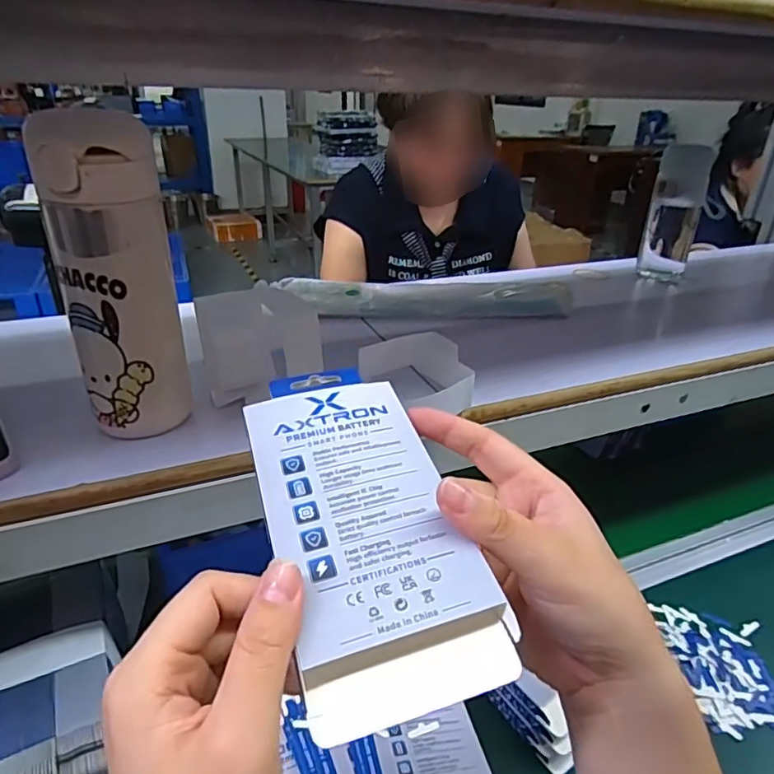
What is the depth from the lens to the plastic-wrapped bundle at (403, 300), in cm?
60.6
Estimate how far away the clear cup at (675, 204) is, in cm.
71.2
